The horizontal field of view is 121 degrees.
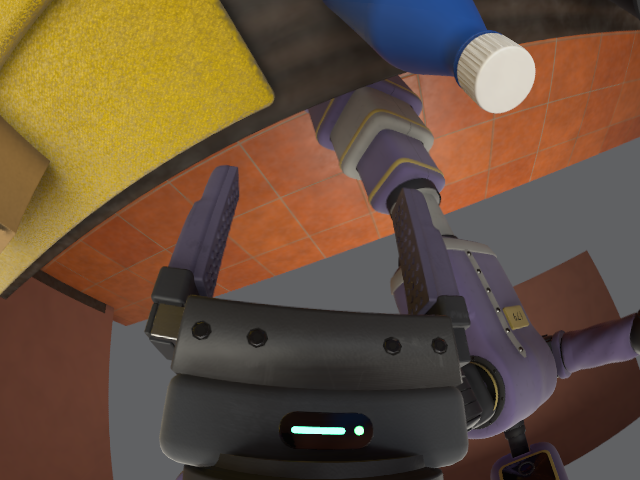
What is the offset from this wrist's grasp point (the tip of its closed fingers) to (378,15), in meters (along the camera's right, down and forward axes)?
(0.034, -0.107, 0.010)

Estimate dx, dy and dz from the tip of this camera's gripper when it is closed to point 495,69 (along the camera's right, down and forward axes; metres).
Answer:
(0.073, -0.049, -0.031)

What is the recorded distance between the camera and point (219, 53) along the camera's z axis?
0.889 feet

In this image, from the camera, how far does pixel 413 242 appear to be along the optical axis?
4.29 inches

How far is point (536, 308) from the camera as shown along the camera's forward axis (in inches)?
158.21

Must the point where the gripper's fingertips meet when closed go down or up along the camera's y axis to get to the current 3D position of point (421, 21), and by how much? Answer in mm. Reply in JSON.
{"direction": "up", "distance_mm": 90}

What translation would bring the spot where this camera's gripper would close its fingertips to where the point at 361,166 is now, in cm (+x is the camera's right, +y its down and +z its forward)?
(10.0, -15.6, 58.4)

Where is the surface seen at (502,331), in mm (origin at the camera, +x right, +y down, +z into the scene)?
(267, 134, 376)

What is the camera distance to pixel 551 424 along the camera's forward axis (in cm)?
304.3

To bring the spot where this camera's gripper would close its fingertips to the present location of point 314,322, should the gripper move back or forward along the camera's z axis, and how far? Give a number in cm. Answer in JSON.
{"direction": "back", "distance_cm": 5.9}

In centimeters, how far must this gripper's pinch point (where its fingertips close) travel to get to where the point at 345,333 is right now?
7.4

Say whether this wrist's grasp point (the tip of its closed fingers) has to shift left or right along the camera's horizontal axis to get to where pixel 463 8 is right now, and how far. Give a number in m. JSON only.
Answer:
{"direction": "right", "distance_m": 0.073}

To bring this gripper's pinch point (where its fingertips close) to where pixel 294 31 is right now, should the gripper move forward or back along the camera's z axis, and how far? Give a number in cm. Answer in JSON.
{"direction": "forward", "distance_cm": 16.0}

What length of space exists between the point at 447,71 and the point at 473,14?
3.6 centimetres

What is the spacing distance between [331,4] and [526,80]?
0.664 feet

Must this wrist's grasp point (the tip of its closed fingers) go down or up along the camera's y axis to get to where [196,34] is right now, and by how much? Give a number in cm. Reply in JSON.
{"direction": "up", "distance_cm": 19.1}

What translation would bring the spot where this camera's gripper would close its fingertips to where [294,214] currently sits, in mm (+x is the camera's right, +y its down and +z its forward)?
(-158, -137, 1747)

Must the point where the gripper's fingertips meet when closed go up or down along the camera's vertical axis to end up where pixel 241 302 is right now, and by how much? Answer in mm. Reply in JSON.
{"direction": "down", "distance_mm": 36}

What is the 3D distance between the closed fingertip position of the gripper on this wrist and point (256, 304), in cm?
7.1
